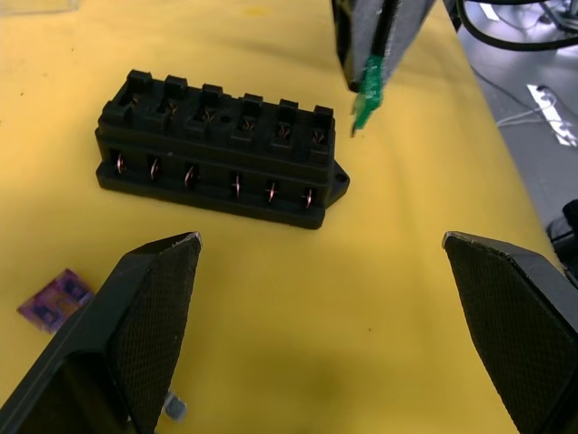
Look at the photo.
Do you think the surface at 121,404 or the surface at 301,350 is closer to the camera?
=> the surface at 121,404
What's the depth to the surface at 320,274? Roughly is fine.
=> 13 centimeters
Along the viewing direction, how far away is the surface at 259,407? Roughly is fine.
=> 10 centimeters
